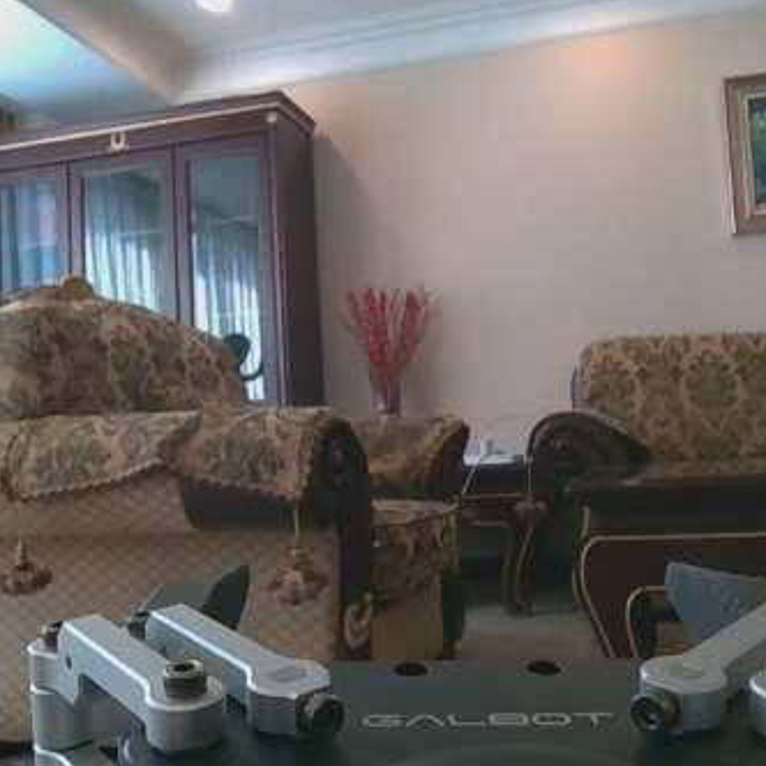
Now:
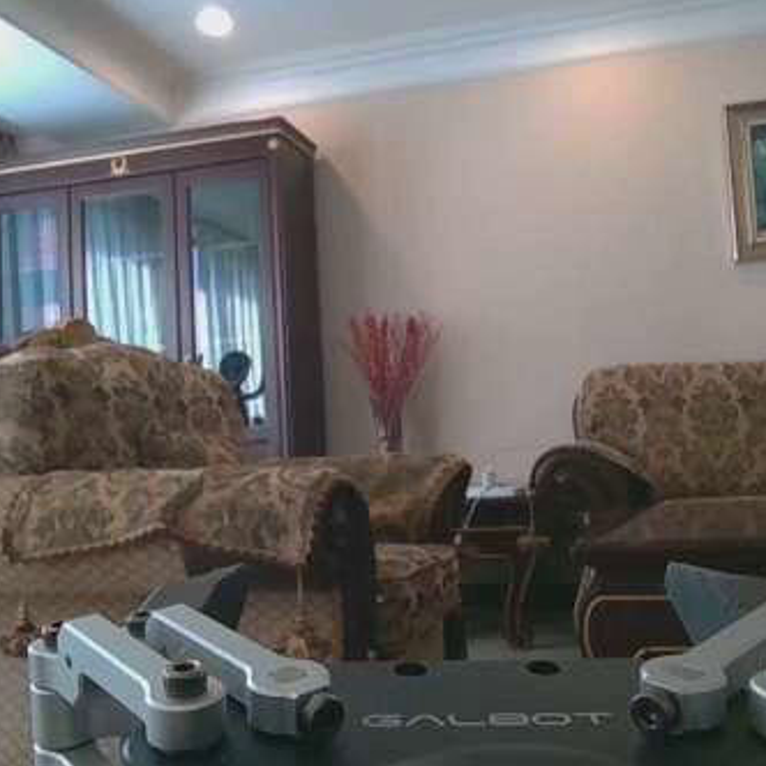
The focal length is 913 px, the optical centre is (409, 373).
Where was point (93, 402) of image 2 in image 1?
[92, 352]
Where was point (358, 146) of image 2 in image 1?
[357, 124]
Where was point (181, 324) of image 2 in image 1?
[180, 304]
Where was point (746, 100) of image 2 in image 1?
[744, 73]
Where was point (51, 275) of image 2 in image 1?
[50, 252]
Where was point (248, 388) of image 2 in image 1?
[247, 370]
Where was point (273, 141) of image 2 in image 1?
[272, 116]
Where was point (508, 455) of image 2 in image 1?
[506, 424]
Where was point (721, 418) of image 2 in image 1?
[718, 388]
